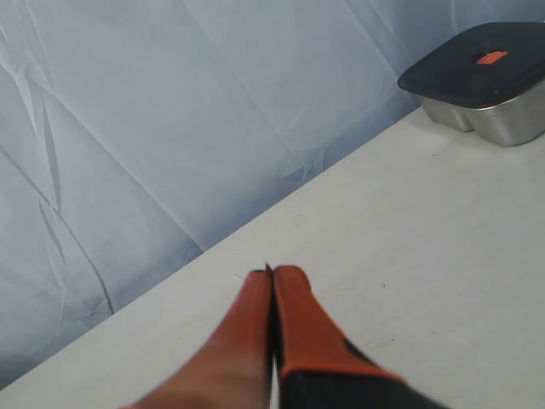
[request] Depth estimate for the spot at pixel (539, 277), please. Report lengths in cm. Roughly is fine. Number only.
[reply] 39
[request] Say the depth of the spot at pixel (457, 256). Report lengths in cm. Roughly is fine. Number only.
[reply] 47
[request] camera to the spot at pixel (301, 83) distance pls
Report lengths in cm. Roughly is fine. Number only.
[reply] 81
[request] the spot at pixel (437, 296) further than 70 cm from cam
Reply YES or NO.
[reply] NO
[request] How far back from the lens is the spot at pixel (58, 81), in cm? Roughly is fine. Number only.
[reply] 77
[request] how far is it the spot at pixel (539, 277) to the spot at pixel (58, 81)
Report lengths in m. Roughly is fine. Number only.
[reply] 0.79
